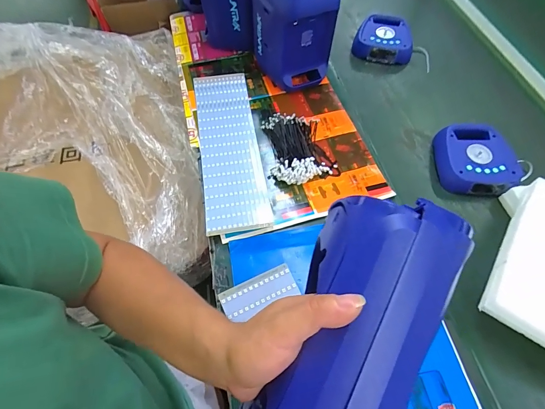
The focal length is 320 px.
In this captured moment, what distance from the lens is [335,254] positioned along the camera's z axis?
9.14 inches

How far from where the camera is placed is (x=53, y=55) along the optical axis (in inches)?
45.84

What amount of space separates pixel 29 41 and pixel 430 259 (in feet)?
4.984

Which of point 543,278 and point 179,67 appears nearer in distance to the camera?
point 543,278

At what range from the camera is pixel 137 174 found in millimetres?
1085

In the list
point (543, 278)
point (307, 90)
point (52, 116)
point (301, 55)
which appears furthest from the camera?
point (52, 116)

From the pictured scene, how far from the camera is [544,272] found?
1.708 ft

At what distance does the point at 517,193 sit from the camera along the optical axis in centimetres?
60.4

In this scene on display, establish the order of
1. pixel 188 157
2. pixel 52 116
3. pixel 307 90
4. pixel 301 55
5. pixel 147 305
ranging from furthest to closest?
pixel 52 116 > pixel 188 157 > pixel 307 90 > pixel 301 55 > pixel 147 305

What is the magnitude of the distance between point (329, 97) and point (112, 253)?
0.645 meters

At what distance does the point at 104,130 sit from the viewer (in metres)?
1.176

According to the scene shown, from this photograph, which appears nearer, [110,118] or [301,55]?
[301,55]

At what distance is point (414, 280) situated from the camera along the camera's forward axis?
0.207 m

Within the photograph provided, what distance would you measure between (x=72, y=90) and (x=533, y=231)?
4.797ft

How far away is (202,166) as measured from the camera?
0.689m

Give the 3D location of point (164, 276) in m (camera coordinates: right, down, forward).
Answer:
(-0.105, 0.070, 0.307)

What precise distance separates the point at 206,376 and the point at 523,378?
1.943ft

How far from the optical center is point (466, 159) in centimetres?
66.6

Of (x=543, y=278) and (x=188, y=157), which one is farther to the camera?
(x=188, y=157)

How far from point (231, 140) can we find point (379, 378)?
61.0 cm

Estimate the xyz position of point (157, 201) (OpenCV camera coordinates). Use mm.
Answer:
(-366, -10, 1013)

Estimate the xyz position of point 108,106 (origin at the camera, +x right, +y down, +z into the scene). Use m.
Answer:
(-0.619, -0.369, 1.199)

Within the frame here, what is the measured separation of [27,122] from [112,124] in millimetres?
288
